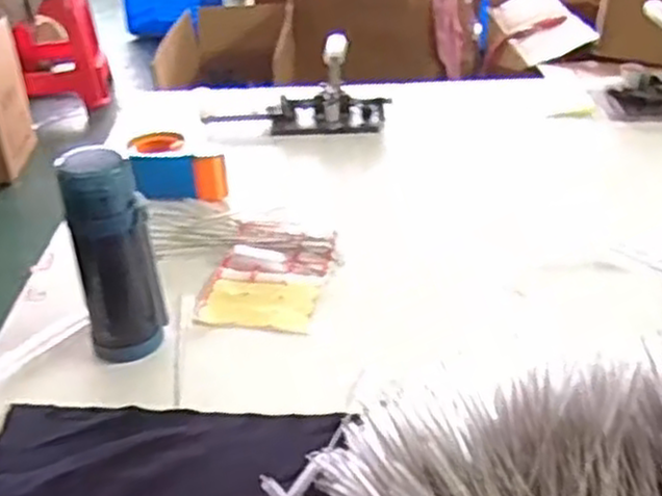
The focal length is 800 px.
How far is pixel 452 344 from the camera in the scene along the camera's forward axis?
71.8 cm

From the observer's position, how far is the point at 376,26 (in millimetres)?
2105

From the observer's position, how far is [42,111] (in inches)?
91.48

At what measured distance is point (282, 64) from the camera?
6.152 feet

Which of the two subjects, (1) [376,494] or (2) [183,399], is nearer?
(1) [376,494]

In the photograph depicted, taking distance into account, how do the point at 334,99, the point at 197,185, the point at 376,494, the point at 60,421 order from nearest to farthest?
the point at 376,494
the point at 60,421
the point at 197,185
the point at 334,99

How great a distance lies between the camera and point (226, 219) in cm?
91.4

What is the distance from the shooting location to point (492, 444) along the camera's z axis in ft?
1.86

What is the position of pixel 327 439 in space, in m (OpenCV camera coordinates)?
(-0.003, 0.152, 0.638)

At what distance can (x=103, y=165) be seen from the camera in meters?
0.65

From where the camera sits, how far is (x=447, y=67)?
2.14 meters

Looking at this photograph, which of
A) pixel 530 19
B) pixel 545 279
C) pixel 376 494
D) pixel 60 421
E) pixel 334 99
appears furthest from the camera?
pixel 530 19

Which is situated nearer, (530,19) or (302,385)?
(302,385)

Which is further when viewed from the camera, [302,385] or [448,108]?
[448,108]

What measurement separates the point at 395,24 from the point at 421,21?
0.224 feet

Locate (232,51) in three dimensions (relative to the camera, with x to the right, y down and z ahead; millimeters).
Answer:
(-267, -534, 2160)

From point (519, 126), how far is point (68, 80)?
163.2cm

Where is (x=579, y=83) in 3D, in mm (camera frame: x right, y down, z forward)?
(363, -241, 1177)

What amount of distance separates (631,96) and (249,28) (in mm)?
1292

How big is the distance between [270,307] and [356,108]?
43.1cm

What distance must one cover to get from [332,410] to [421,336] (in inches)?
4.53

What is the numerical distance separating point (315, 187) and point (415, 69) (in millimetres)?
1124

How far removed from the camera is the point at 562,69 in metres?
1.97
